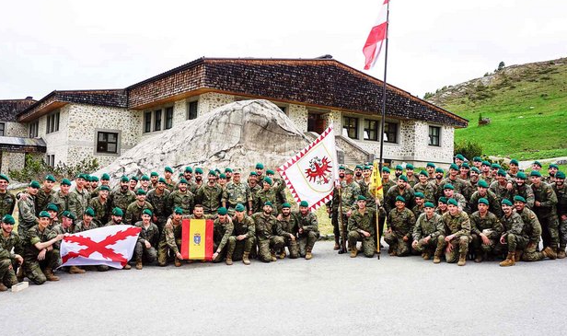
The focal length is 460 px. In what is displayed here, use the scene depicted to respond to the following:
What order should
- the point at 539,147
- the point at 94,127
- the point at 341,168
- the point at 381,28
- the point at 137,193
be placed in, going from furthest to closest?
1. the point at 539,147
2. the point at 94,127
3. the point at 381,28
4. the point at 341,168
5. the point at 137,193

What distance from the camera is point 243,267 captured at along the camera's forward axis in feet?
29.2

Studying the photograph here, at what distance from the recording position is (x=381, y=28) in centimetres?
1592

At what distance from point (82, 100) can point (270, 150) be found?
16469mm

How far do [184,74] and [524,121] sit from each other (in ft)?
142

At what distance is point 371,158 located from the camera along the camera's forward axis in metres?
26.2

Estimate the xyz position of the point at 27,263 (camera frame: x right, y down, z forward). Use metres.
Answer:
(-4.29, 1.60, 7.49)

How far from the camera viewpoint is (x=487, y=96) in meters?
77.5

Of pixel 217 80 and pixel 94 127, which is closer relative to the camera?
pixel 217 80

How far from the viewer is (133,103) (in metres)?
29.4

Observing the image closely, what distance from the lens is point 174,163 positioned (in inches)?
609

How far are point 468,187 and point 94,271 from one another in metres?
8.43

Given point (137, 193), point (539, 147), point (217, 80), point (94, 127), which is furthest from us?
point (539, 147)

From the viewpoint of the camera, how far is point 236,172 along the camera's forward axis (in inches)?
441

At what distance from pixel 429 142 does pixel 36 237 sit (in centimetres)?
2989

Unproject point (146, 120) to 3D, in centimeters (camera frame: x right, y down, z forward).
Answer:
(-918, -321, 3035)

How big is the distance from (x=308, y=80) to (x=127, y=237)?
66.4 ft

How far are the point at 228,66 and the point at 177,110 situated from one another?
183 inches

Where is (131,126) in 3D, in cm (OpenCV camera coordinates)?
(-1019, -277, 3018)

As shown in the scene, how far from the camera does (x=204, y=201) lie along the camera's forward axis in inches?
431

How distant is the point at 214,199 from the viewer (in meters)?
10.9

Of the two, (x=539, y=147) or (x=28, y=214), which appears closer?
(x=28, y=214)

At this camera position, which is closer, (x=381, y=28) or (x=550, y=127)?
(x=381, y=28)
